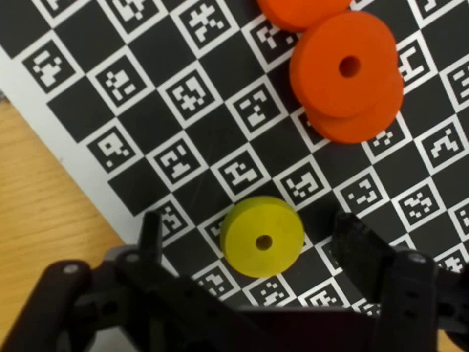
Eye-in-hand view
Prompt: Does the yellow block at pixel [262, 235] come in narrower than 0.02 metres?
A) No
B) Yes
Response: A

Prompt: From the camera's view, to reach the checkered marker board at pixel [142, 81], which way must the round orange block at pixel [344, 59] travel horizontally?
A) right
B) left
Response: B

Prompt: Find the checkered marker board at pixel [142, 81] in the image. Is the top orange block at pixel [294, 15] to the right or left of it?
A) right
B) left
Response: A

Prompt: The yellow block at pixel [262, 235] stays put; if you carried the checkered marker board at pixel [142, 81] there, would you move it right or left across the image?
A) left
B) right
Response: B

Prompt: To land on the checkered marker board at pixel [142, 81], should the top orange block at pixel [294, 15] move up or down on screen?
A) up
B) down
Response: B

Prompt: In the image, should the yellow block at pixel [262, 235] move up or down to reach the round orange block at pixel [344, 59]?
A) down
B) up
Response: B

